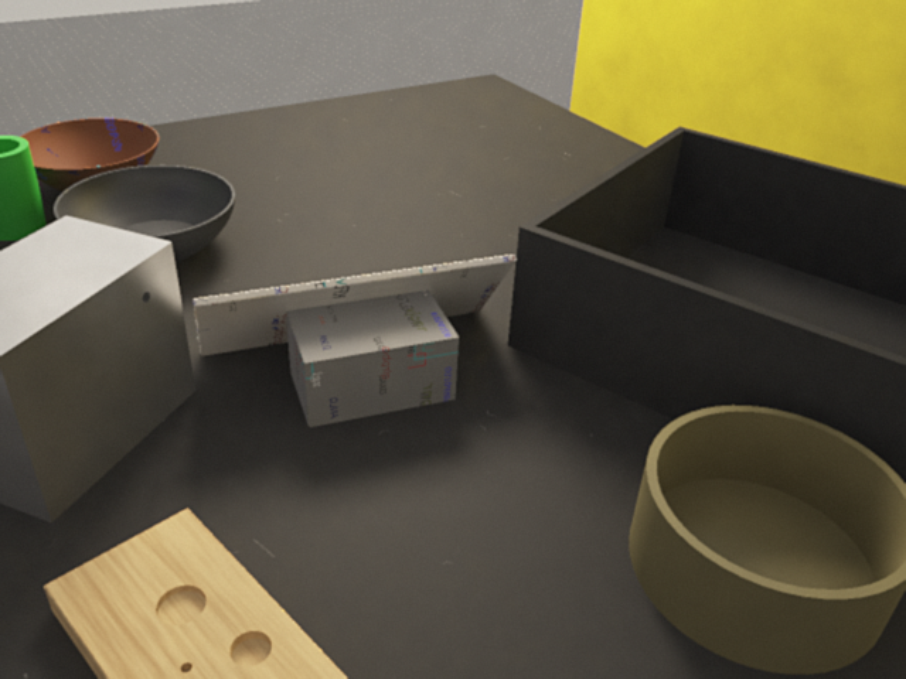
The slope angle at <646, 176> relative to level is 90 deg.
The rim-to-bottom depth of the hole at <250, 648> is 0.5 cm.
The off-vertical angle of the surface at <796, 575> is 90 deg.
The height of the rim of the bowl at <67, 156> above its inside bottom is 3.3 cm.
